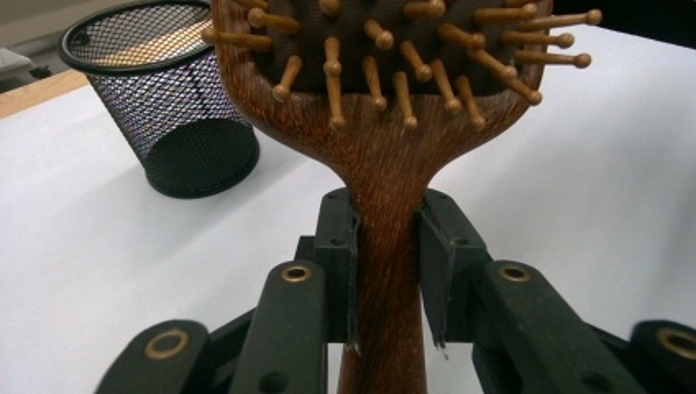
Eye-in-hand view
Next: point <235, 212> or point <444, 294>, which is closer to the camera?
a. point <235, 212>
b. point <444, 294>
b
Next: point <614, 265> or the wooden paddle hairbrush at <386, 123>, which is closer to the camera?
a. the wooden paddle hairbrush at <386, 123>
b. point <614, 265>
a
Next: point <197, 87> or point <416, 41>, which is closer to the camera?
a. point <416, 41>
b. point <197, 87>
a
Next: point <74, 343> or point <45, 176>, which is closer to the camera?
a. point <74, 343>
b. point <45, 176>
a
